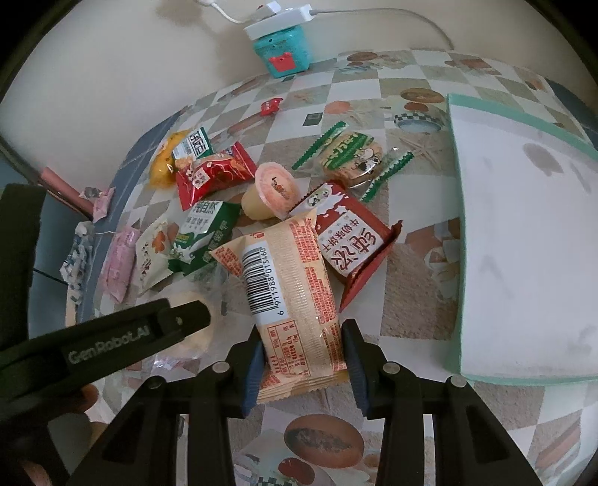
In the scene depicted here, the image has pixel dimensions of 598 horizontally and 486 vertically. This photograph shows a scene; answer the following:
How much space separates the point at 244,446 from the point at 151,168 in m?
0.35

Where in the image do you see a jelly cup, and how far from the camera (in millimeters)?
[273, 191], 158 millimeters

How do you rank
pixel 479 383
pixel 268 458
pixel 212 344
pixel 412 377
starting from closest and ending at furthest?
1. pixel 412 377
2. pixel 479 383
3. pixel 268 458
4. pixel 212 344

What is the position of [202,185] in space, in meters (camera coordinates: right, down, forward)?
(-0.097, -0.075, 0.200)

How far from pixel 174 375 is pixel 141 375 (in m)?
0.06

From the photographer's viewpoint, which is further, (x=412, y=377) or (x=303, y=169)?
(x=303, y=169)

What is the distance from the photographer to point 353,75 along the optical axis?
0.24m

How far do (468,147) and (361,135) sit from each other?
0.10 metres

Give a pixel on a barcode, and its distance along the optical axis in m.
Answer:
(263, 284), 0.103 m

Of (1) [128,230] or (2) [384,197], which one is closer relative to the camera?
(2) [384,197]

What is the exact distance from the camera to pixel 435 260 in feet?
0.43

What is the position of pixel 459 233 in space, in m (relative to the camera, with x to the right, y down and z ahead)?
(0.107, -0.021, 0.129)

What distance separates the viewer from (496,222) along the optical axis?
0.12 metres

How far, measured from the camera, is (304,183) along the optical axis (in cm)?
19.0

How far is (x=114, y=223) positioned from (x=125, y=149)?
510mm

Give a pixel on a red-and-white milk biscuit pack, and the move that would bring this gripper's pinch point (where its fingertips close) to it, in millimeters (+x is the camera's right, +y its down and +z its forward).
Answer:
[348,239], offset (25, -50, 0)

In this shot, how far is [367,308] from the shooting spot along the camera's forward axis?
0.447 ft

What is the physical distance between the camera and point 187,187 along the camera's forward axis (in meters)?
0.21

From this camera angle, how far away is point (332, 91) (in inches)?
9.28

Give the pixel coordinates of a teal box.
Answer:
[284,49]

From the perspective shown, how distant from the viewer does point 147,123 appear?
486 mm
